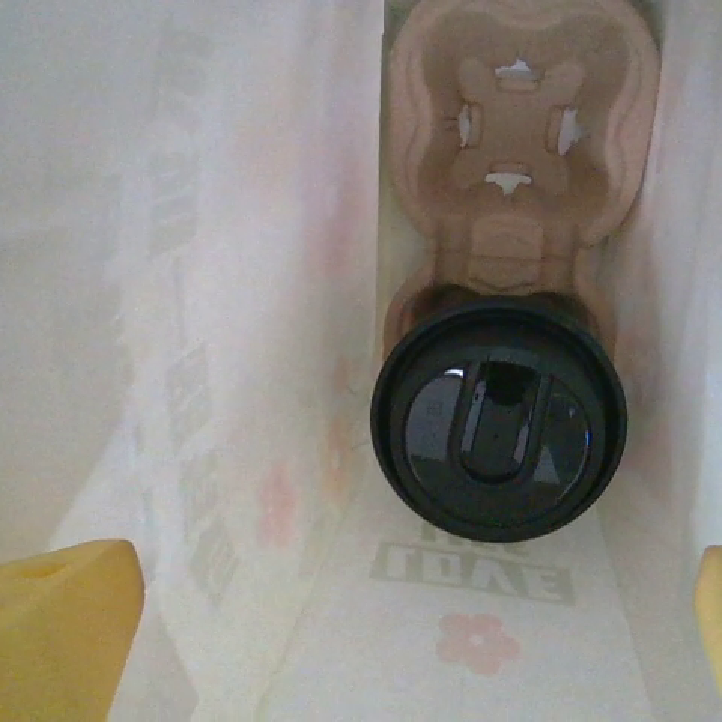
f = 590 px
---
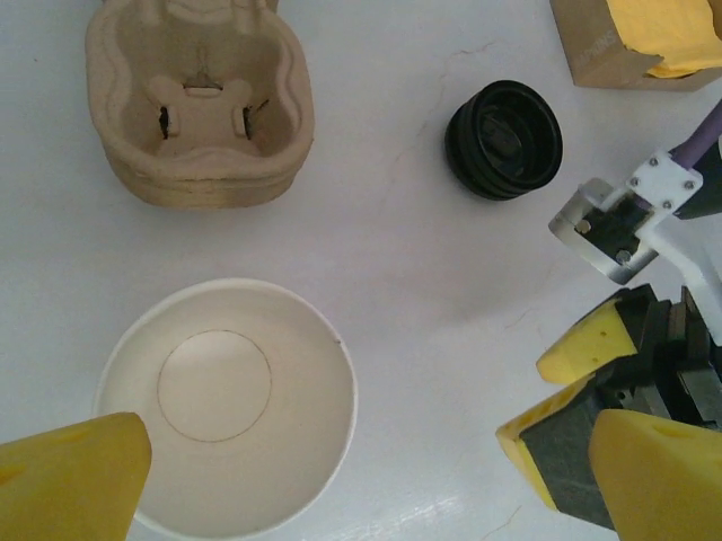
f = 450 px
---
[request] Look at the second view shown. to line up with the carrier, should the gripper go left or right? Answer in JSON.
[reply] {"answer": "left"}
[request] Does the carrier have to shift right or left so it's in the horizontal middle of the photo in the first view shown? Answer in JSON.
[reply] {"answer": "left"}
